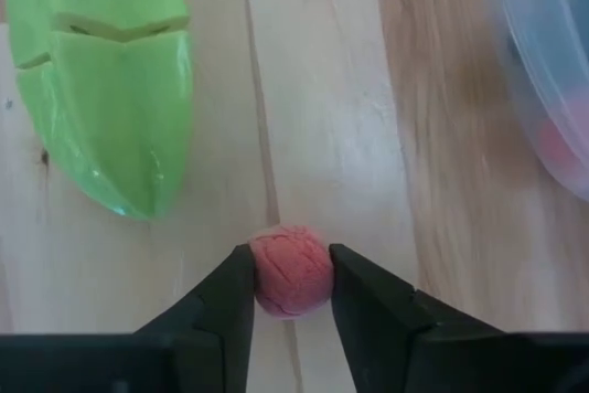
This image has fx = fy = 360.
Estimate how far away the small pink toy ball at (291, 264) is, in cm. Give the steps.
True span ≈ 2.5 cm
Edges: (286, 225), (299, 315)
Span in pixels = √((299 − 286)² + (315 − 225)²) = 91 px
Depth = focal length × true span ÷ span in pixels = 360 × 2.5 ÷ 91 = 9.9 cm
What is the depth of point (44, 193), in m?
0.122
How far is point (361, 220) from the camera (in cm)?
11.9
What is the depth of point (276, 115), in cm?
12.1
